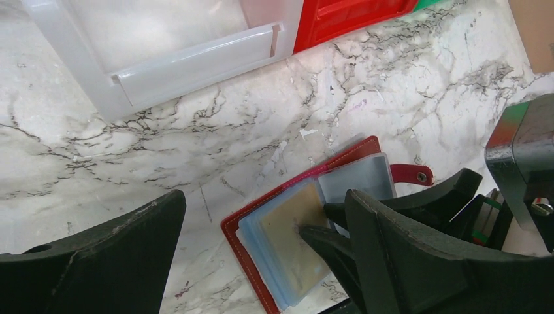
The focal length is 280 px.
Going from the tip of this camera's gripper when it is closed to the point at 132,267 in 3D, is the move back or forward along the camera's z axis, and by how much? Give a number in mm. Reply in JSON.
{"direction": "back", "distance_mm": 55}

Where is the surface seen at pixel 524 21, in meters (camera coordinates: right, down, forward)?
(0.303, -0.171, 0.347)

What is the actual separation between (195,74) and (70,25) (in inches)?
2.51

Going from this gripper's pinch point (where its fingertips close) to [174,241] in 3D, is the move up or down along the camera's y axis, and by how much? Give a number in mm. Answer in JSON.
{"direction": "down", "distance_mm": 20}

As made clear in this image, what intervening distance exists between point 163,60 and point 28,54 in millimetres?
78

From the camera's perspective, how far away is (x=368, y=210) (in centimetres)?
11.5

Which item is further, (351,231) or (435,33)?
(435,33)

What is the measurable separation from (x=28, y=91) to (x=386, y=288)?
7.99 inches

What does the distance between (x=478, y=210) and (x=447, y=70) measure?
0.226 metres

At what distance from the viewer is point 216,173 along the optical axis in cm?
20.9

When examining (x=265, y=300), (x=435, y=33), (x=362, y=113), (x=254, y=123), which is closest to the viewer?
(x=254, y=123)

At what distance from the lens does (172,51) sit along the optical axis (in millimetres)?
183

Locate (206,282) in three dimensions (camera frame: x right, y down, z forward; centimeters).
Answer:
(-5.7, 9.4, 21.7)

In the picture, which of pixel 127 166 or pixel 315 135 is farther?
pixel 315 135

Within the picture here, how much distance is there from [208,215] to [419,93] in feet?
0.793

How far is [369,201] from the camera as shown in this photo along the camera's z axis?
0.123 metres

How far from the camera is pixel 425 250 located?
7.2 cm

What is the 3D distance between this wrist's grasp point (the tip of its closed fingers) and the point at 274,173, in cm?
8.2

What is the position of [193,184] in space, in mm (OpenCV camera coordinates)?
(-62, 17, 203)

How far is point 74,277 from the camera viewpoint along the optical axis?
6.7 centimetres

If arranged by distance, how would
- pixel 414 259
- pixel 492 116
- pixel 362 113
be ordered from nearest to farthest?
pixel 414 259
pixel 362 113
pixel 492 116

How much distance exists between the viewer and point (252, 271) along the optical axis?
0.752 ft

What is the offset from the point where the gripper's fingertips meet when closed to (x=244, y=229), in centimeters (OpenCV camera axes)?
(-2.0, 3.4, 6.6)

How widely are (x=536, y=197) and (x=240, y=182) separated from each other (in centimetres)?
17.1

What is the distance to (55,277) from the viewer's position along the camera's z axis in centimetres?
6.1

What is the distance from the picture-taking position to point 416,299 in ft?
0.251

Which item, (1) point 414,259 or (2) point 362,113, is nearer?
(1) point 414,259
